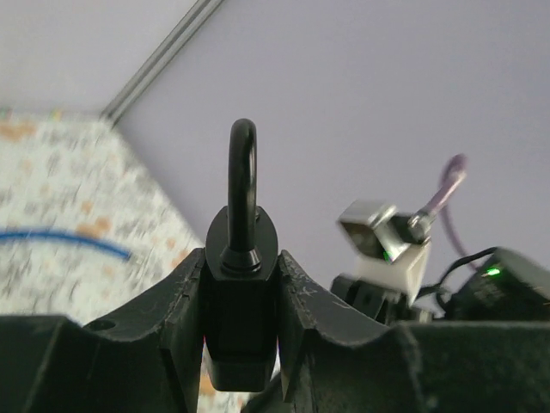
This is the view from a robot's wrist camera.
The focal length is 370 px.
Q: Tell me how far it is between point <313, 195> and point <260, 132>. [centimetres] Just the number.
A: 16.1
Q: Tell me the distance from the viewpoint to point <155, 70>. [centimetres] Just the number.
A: 74.1
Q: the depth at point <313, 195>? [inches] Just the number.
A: 28.8
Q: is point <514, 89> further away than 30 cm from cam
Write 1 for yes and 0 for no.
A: 1
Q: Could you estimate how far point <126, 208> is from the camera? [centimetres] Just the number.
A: 65.2
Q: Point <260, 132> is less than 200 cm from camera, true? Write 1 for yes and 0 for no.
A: 1
